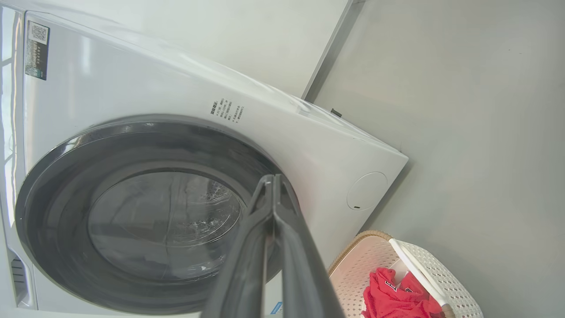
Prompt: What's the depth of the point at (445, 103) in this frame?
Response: ~0.504 m

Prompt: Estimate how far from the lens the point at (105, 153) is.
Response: ~0.321 m

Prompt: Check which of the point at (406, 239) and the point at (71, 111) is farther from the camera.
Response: the point at (406, 239)

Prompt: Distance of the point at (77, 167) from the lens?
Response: ~0.317 m

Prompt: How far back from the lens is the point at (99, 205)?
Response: ~0.371 m

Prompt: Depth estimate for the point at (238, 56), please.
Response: ~0.858 m

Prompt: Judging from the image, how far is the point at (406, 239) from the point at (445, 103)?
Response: ~0.333 m

